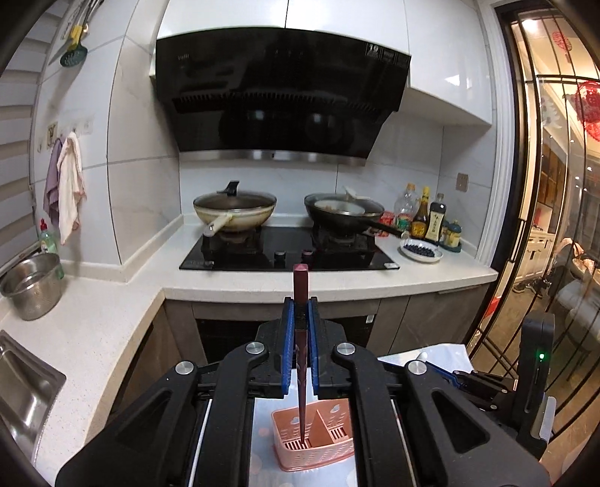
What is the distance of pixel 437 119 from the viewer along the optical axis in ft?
3.18

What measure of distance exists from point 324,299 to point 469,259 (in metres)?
0.80

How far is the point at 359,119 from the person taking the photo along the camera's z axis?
0.84 m

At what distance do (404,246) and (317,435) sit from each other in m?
0.82

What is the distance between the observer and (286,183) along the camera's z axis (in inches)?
42.97

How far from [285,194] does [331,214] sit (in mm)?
388

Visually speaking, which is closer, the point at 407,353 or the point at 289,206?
the point at 407,353

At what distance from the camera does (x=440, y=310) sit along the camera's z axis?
777mm

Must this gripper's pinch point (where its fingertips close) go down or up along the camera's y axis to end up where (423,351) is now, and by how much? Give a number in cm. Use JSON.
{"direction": "down", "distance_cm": 23.1}

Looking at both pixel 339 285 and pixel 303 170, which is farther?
pixel 303 170

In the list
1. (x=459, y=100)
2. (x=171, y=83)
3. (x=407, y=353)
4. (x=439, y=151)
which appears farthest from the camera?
(x=439, y=151)

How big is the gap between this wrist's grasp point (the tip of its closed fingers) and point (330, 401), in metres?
0.21

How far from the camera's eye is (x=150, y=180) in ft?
2.31

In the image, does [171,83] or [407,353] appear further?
[171,83]

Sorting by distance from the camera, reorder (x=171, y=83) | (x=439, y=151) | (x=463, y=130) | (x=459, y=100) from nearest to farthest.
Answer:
1. (x=171, y=83)
2. (x=459, y=100)
3. (x=463, y=130)
4. (x=439, y=151)

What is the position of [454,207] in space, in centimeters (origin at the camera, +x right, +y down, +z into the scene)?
(85.1, -19.8, 106.5)

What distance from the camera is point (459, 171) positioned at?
99.7cm

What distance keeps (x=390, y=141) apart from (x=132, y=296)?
1297 millimetres

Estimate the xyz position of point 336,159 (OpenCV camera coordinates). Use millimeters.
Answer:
(169, -394, 1028)

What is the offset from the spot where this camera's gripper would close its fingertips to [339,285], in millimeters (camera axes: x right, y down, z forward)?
(114, 88, 534)

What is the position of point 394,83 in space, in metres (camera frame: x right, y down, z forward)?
(0.333, -0.569, 0.626)

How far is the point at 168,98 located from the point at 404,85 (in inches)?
33.32

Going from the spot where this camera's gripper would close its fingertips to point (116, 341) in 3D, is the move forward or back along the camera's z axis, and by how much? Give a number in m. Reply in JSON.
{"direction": "forward", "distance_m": 0.215}

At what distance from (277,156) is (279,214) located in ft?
0.97

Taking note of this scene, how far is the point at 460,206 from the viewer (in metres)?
1.01

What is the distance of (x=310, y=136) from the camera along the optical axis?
3.020ft

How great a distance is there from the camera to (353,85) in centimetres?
63.9
